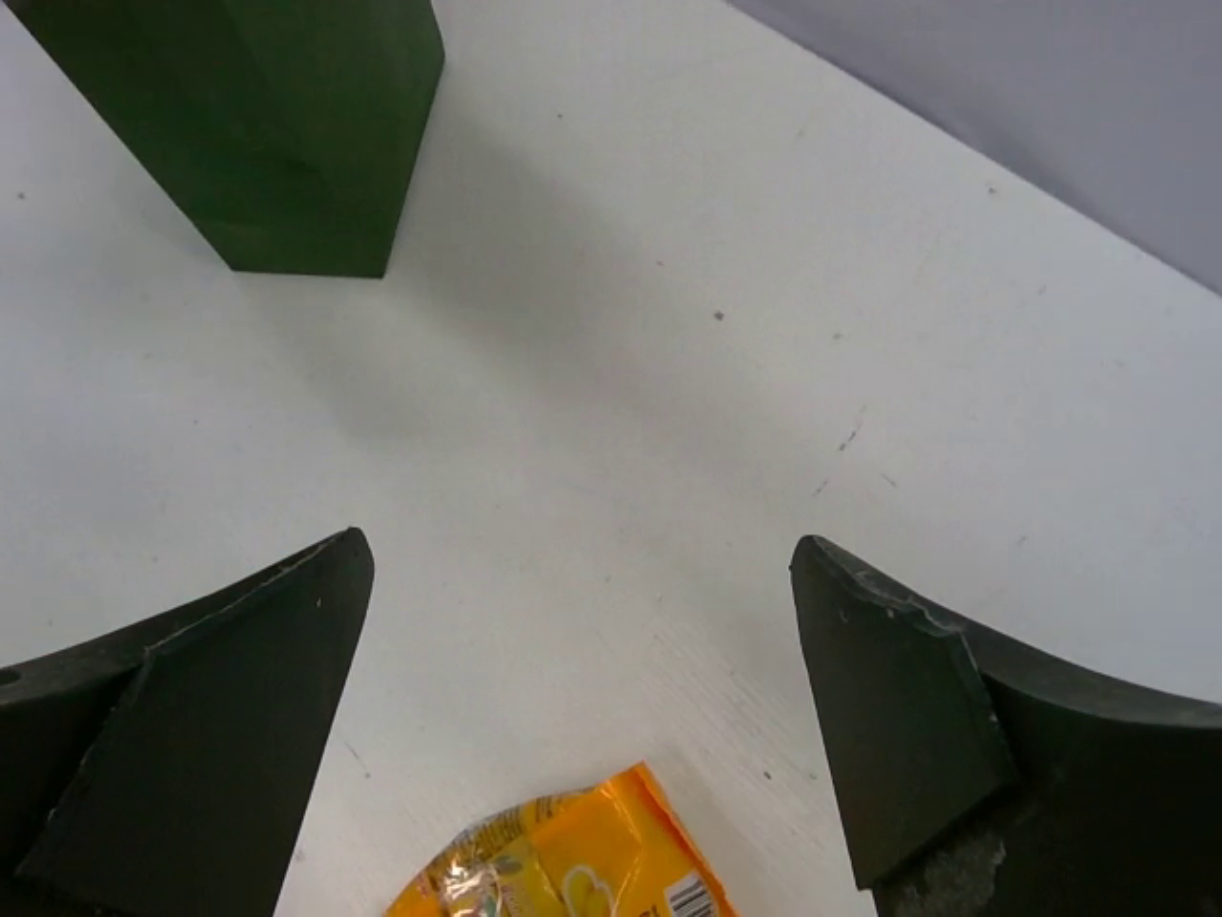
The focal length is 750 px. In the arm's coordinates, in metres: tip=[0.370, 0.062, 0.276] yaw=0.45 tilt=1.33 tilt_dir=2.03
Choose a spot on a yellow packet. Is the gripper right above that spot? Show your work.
Yellow packet: pixel (604, 851)
Where the gripper would land: (624, 717)
Error right in the picture ≈ -0.005 m
Error up in the picture ≈ -0.060 m
Picture right, in the arm's axes = (cos(yaw), sin(yaw)) = (cos(0.45), sin(0.45)) = (0.900, 0.435)
Picture up, in the arm's axes = (-sin(yaw), cos(yaw)) = (-0.435, 0.900)
Move = error right × picture right + error up × picture up = -0.005 × (0.900, 0.435) + (-0.060) × (-0.435, 0.900) = (0.022, -0.056) m
Target = tip + move = (0.370, 0.062) + (0.022, -0.056) = (0.392, 0.006) m
Length of the move = √(0.022² + (-0.056)²) = 0.060 m
Lined up (within 0.02 m)? 0.060 ≥ 0.02, so no
